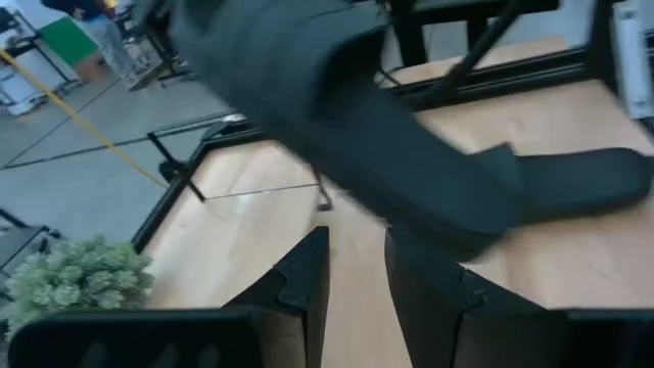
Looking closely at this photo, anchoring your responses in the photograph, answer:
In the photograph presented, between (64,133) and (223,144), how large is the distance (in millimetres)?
4558

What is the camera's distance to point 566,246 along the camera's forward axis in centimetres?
33.1

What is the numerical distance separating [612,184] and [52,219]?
335.8cm

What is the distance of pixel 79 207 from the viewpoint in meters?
2.60

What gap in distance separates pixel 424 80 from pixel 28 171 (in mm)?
4511

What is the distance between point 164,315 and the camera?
0.04 meters

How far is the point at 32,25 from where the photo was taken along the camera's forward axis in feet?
14.33

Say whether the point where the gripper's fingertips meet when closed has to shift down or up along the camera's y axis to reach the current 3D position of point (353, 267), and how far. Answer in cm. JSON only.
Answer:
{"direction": "down", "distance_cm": 7.7}

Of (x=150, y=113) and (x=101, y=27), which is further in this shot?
(x=101, y=27)

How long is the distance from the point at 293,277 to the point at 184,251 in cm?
43.4

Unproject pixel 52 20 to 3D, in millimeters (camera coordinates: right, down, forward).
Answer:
(-3684, -2211, 4354)

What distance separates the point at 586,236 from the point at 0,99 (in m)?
6.59

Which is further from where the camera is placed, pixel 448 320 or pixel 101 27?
pixel 101 27

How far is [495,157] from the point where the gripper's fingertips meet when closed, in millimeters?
313

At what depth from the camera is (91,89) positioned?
4.69 metres

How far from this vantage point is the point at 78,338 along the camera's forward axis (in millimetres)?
36

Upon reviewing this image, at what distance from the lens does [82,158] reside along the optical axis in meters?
3.35

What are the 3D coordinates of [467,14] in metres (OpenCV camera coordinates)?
(0.349, -0.437, 0.830)

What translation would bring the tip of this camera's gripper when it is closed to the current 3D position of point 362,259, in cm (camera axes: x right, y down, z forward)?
(2.9, 6.8, 29.2)

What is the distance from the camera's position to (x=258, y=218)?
449mm

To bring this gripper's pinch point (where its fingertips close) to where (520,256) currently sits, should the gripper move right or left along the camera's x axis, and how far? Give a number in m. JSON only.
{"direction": "right", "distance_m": 0.188}

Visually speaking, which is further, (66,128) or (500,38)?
(66,128)

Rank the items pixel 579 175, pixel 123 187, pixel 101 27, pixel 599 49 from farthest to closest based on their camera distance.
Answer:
1. pixel 101 27
2. pixel 123 187
3. pixel 599 49
4. pixel 579 175

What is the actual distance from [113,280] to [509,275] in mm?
425

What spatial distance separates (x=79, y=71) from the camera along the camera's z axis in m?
4.78

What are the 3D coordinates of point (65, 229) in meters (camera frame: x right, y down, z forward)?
(-1.934, 0.310, 2.397)

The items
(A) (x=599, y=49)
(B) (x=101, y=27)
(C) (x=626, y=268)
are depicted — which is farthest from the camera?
(B) (x=101, y=27)
